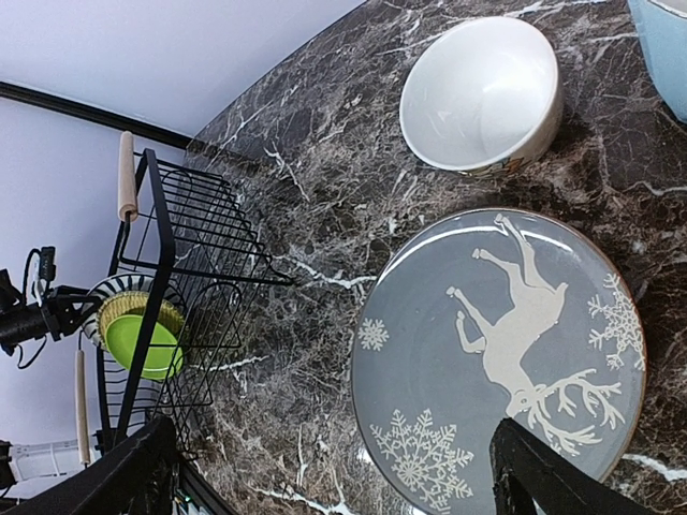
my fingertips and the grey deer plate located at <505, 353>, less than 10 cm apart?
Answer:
no
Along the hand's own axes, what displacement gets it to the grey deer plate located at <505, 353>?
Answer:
right 10.7 cm, then down 5.8 cm, then forward 10.2 cm
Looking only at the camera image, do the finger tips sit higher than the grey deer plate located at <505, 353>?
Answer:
no
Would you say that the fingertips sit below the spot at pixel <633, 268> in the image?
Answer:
yes
